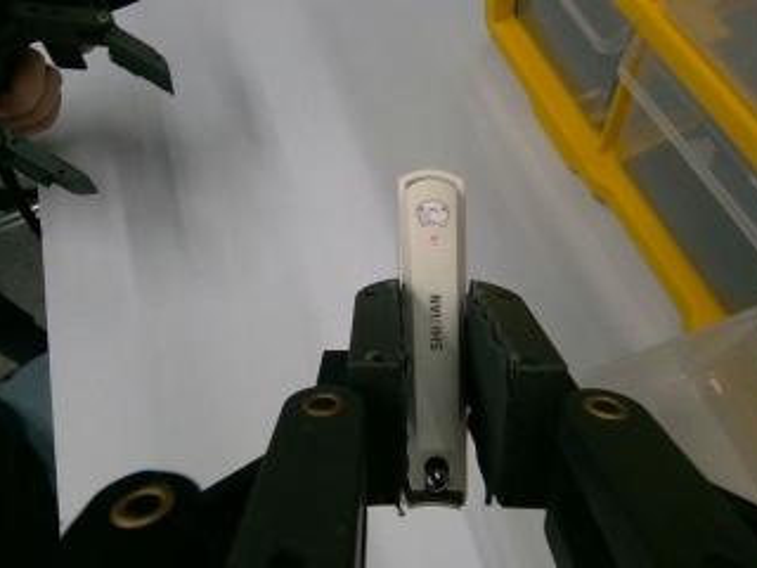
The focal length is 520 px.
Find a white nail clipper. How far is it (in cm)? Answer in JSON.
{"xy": [429, 190], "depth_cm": 9.5}
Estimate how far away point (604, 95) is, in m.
0.276
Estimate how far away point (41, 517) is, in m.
0.386
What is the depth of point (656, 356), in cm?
16.8
